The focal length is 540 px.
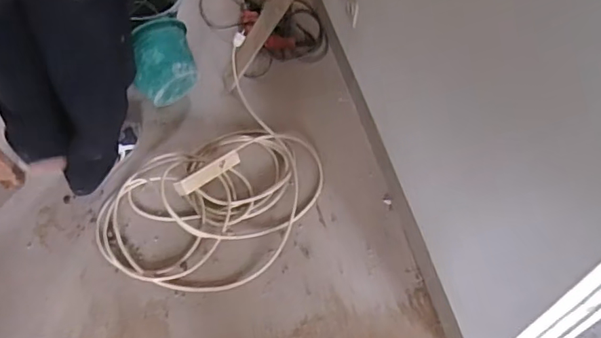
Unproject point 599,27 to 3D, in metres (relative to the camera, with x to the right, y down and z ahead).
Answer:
(0.395, -0.189, 0.739)

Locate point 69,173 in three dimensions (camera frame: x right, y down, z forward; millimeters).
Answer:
(-607, 12, 1370)

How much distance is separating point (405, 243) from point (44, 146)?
36.03 inches

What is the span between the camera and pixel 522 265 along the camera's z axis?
1008mm

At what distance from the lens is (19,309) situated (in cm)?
125.7

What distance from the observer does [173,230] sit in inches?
54.41

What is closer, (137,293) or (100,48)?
(100,48)

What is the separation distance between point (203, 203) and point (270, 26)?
56.0 cm

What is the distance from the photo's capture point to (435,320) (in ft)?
4.355

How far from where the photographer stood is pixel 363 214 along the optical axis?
1.469 m

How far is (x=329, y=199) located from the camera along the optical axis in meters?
1.486

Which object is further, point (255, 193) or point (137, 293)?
point (255, 193)

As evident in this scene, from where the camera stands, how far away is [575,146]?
0.836 m

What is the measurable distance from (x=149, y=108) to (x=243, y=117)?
0.286 meters

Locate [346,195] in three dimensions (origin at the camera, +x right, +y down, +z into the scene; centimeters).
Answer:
(12.3, 7.2, 150.3)

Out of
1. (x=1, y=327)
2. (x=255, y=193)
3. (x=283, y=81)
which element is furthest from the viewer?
(x=283, y=81)

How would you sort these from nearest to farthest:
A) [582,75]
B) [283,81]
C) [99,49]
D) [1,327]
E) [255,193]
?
[582,75], [99,49], [1,327], [255,193], [283,81]

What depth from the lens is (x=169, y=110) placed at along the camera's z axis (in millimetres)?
1618

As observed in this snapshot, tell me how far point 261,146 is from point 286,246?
320mm

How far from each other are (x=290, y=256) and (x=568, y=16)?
840mm

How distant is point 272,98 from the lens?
1653 mm

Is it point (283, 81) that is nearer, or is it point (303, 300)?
point (303, 300)

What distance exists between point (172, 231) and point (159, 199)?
0.101 m
